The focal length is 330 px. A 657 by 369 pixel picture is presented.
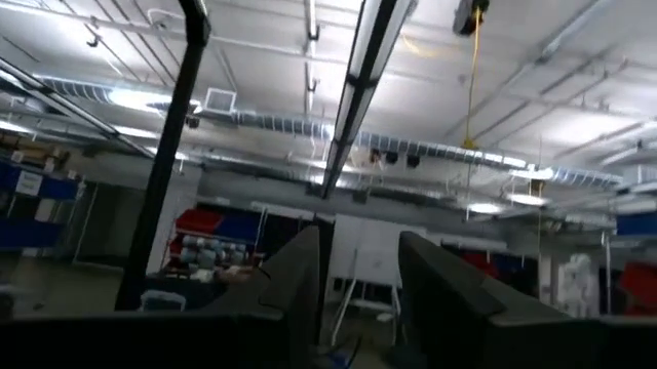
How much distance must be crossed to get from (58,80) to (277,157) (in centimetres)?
262.6

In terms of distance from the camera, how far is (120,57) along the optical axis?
10.477ft

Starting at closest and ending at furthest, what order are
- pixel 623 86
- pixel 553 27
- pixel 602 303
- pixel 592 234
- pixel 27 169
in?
pixel 553 27 → pixel 623 86 → pixel 602 303 → pixel 27 169 → pixel 592 234

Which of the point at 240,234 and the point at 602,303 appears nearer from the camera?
the point at 602,303

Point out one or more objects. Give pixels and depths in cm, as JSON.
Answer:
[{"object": "ceiling", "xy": [431, 103], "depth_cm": 317.6}]

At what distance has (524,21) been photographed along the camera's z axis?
213.3cm

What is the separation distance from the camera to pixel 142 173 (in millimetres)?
4881

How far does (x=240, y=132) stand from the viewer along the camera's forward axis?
14.307ft

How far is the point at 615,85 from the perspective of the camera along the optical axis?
2.535 m

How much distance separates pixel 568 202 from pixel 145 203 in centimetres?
515.9

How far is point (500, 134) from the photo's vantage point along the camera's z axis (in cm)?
350.3

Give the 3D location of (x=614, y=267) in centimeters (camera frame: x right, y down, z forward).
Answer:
(231.7, 65.4, 267.6)

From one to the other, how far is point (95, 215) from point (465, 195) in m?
5.265

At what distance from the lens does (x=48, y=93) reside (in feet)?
12.647

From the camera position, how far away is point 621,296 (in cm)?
254.6

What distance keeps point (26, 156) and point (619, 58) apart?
526.3cm

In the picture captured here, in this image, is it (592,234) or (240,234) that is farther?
(592,234)

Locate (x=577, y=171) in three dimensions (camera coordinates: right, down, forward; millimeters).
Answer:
(2824, -172, 3750)
